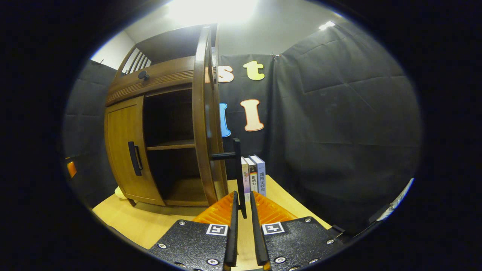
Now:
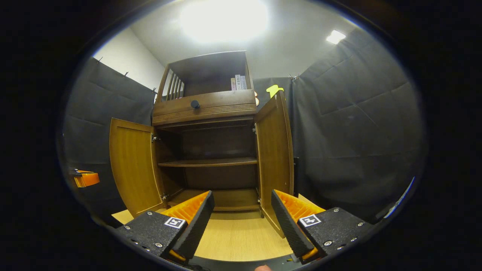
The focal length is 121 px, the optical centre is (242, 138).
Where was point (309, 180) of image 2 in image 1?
[289, 168]
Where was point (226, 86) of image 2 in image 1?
hidden
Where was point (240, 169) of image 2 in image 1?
hidden
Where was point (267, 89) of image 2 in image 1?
[244, 65]
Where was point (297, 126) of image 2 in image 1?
[275, 105]
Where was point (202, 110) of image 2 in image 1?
[150, 81]
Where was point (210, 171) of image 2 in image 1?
[172, 156]
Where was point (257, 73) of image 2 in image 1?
[236, 51]
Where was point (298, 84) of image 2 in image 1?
[280, 61]
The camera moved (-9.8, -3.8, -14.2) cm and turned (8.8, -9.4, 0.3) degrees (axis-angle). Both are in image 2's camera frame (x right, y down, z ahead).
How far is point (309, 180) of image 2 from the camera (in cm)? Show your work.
Same point in image 1: (289, 168)
Lens distortion: too large to triangulate
Estimated depth ≈ 82.1 cm
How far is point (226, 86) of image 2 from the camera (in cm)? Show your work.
Same point in image 1: hidden, so can't triangulate
Estimated depth ≈ 86.0 cm
